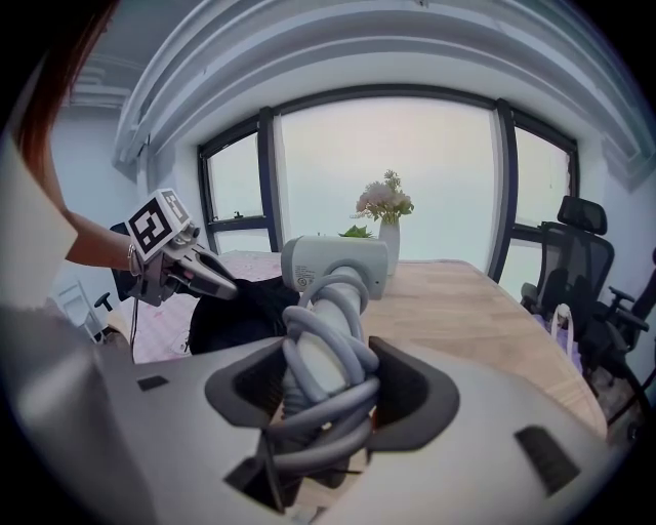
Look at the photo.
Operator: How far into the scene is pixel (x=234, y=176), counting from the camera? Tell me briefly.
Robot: 120.1 centimeters or so.
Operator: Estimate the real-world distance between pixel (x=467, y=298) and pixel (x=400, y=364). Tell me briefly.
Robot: About 45.0 centimeters.
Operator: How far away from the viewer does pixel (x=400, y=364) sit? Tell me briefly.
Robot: That's 6.1 centimeters.
